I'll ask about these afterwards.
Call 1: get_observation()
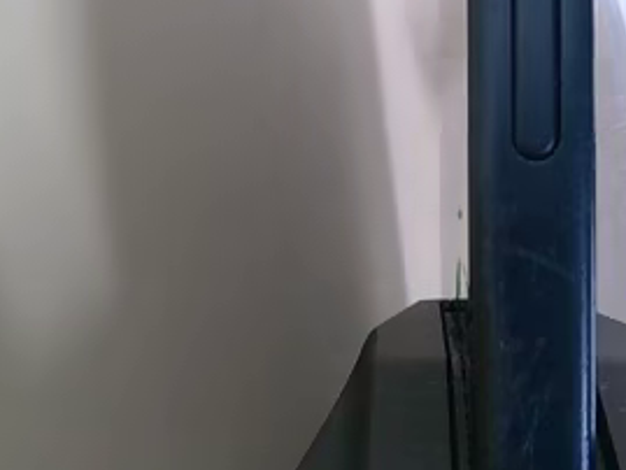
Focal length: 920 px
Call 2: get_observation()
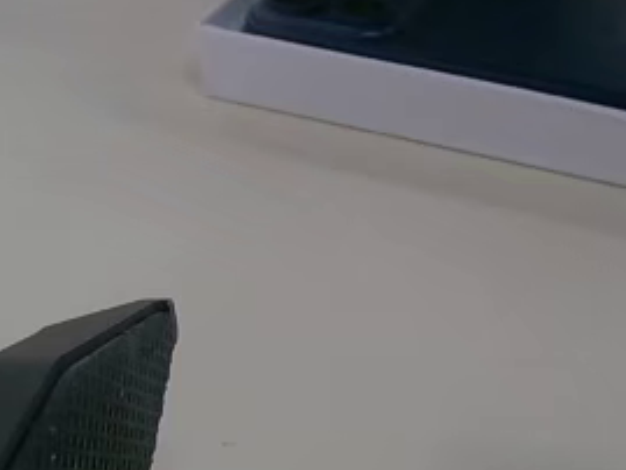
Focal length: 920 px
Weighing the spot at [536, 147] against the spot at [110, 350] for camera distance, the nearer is the spot at [110, 350].
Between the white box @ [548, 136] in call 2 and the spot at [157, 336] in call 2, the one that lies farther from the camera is the white box @ [548, 136] in call 2.
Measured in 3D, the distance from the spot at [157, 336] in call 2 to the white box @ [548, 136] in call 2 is 141 mm.
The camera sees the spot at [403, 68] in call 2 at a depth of 221 mm.
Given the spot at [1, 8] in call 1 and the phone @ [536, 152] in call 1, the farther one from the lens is the spot at [1, 8] in call 1.
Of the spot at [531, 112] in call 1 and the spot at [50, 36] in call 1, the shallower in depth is the spot at [531, 112] in call 1.
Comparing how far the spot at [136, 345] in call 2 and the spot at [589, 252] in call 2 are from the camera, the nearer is the spot at [136, 345] in call 2.
